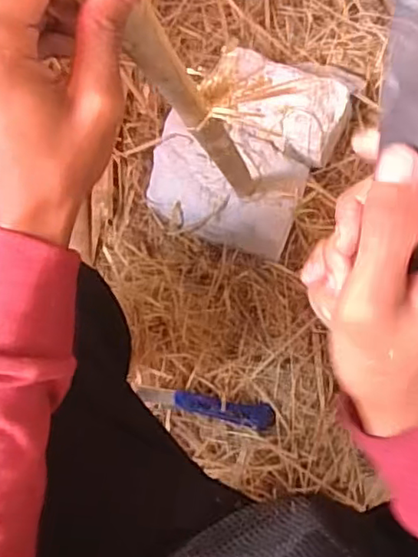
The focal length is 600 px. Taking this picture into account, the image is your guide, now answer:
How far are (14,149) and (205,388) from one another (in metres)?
0.57

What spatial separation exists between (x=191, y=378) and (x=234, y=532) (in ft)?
1.22

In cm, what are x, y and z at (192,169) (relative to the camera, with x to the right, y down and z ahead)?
(-2.1, -14.0, 76.1)

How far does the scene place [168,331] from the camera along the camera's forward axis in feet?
2.47

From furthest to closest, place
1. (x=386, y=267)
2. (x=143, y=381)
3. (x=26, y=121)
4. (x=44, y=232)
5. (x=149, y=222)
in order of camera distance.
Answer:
(x=149, y=222), (x=143, y=381), (x=44, y=232), (x=26, y=121), (x=386, y=267)

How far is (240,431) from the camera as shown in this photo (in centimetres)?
76.0

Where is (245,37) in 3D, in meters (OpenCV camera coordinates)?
(0.054, -0.365, 0.892)

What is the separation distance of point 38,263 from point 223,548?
223 mm

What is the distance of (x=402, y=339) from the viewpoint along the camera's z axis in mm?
218

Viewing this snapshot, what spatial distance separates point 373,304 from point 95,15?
0.545ft

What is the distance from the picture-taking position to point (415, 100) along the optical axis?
0.21m

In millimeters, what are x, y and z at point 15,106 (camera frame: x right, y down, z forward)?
(-77, -69, 238)

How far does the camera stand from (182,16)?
90.2 cm

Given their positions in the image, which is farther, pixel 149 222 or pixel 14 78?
pixel 149 222

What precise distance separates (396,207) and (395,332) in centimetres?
4.6

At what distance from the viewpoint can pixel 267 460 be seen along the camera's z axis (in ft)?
2.49

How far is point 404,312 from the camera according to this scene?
21.9 cm

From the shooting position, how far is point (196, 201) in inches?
29.73

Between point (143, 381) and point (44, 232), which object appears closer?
point (44, 232)

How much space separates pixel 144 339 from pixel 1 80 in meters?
0.53

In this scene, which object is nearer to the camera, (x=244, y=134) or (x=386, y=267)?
(x=386, y=267)

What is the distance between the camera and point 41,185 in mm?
258

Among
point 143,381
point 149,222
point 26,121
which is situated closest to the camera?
point 26,121
